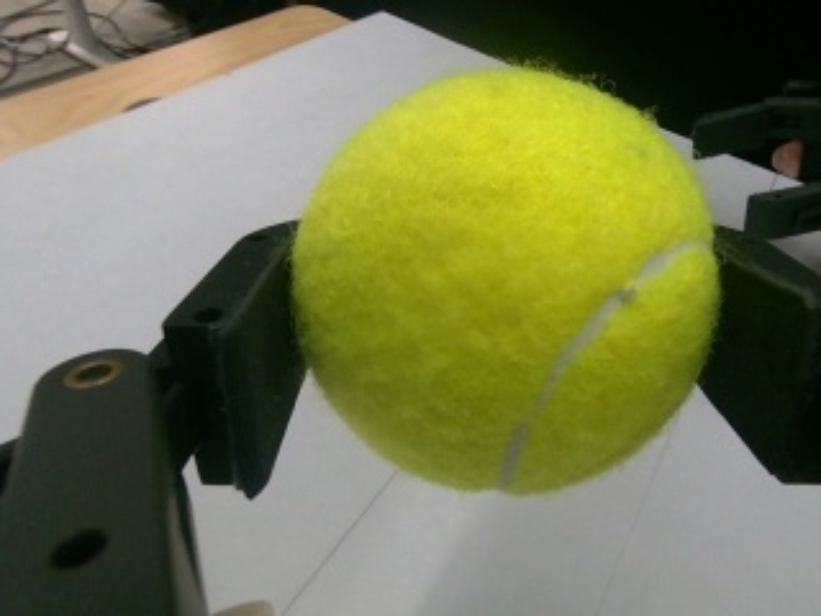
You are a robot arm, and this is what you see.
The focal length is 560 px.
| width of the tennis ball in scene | 53mm |
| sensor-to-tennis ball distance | 58mm |
